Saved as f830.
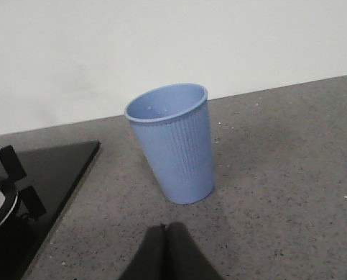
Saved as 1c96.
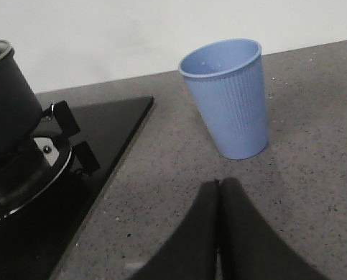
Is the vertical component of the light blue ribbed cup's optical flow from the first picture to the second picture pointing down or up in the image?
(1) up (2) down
(1) up
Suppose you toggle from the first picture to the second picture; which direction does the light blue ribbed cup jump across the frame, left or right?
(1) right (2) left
(1) right
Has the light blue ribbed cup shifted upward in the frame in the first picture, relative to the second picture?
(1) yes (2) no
(2) no
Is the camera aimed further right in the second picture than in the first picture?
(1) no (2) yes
(1) no
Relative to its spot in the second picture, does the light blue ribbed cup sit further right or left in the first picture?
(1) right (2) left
(2) left
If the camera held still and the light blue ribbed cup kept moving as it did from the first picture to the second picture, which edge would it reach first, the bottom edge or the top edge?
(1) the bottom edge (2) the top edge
(2) the top edge
